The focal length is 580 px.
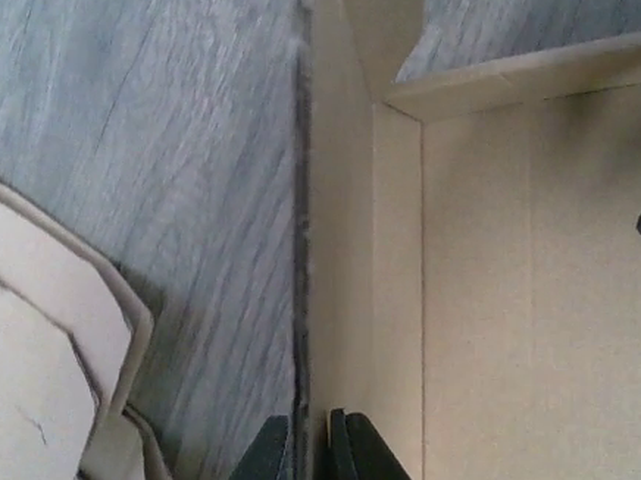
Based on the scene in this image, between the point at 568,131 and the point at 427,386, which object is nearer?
the point at 568,131

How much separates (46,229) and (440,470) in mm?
241

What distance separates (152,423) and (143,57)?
0.186 meters

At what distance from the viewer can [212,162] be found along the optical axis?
273 millimetres

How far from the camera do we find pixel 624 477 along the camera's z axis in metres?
0.181

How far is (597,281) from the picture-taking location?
18.6cm

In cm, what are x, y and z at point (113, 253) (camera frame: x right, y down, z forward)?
(-10.8, 0.7, 30.0)

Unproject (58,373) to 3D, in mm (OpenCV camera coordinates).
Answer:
(-139, 71, 302)

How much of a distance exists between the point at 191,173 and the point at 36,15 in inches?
6.10

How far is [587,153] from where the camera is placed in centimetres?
18.9

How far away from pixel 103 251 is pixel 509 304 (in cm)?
20.8

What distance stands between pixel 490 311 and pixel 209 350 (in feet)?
0.438

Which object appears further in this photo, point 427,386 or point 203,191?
point 203,191

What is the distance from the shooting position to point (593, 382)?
0.186 m

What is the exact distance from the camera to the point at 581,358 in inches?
7.42

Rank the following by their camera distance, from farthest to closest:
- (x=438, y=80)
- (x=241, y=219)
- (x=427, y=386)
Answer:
(x=241, y=219), (x=427, y=386), (x=438, y=80)

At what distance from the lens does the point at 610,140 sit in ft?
0.606

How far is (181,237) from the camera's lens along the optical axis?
11.05 inches

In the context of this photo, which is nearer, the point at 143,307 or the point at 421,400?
the point at 421,400

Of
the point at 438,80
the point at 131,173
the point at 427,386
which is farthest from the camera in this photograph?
the point at 131,173

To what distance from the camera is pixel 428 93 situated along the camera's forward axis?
0.194m

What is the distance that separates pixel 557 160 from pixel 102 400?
0.730ft

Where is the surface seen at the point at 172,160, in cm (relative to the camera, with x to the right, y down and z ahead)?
(-7.3, -3.9, 28.4)
